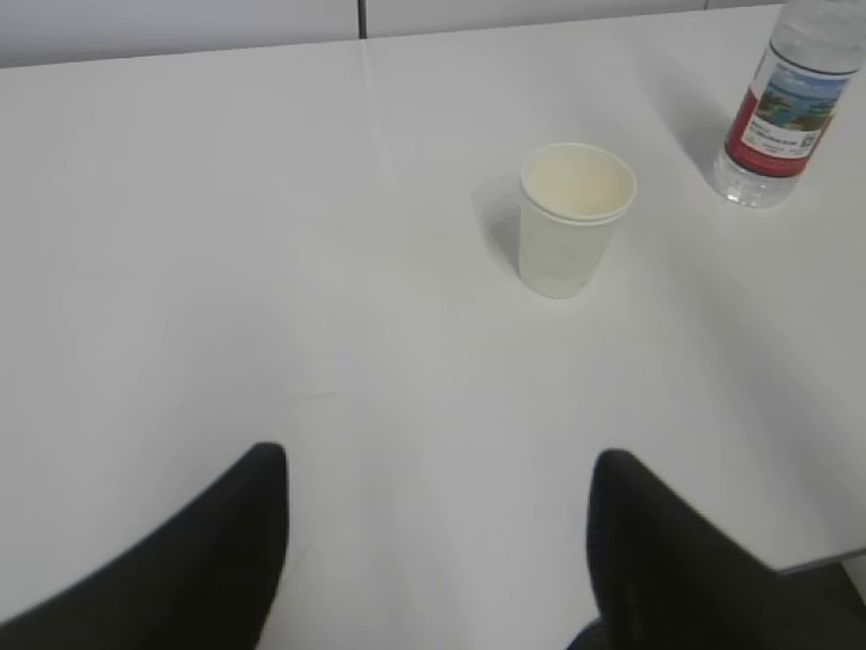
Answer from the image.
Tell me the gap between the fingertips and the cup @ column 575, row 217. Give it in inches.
11.4 inches
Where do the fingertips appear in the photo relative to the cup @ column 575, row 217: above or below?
below
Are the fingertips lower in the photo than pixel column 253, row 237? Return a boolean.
true
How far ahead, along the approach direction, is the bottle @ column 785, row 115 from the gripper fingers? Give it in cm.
36.7 centimeters
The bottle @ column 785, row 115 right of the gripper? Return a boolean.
true
